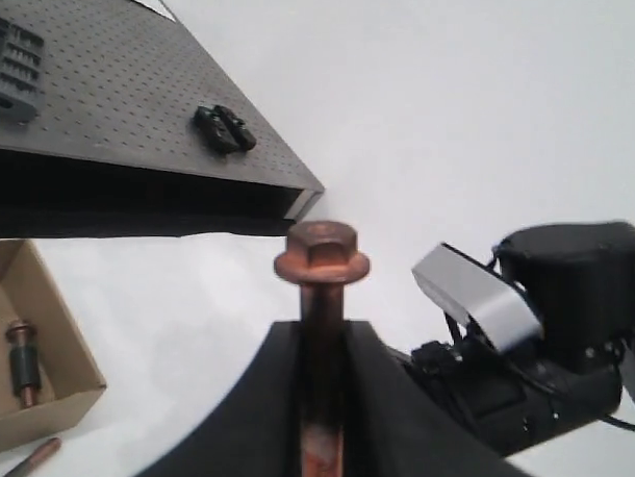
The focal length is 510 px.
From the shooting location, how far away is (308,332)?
0.351 feet

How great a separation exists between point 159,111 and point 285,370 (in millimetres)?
718

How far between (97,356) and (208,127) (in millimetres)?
427

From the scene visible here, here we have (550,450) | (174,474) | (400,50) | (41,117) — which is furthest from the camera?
(400,50)

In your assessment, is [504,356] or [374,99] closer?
[504,356]

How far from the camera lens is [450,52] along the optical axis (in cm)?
81.7

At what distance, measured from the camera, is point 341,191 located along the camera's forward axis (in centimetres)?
94.2

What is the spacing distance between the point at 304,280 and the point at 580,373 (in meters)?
0.249

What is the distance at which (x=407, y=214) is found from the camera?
865mm

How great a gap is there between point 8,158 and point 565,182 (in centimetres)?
68.4

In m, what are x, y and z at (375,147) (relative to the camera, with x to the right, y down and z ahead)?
(0.102, -0.161, 0.898)

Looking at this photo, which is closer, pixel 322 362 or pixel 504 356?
pixel 322 362

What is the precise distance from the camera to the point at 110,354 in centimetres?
45.6

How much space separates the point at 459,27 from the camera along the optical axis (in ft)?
2.648

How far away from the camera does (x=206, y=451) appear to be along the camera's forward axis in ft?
0.226

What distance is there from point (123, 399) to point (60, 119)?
324 millimetres

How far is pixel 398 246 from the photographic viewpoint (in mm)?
875

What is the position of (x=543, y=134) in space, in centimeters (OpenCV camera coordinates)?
(32.5, -14.9, 74.1)

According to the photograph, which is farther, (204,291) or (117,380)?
(204,291)

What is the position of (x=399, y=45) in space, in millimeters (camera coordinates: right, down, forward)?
(139, -329, 866)

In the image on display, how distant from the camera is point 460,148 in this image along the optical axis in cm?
81.0

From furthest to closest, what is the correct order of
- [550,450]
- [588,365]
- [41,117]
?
[550,450] > [41,117] > [588,365]

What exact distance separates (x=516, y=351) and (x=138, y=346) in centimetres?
33.8
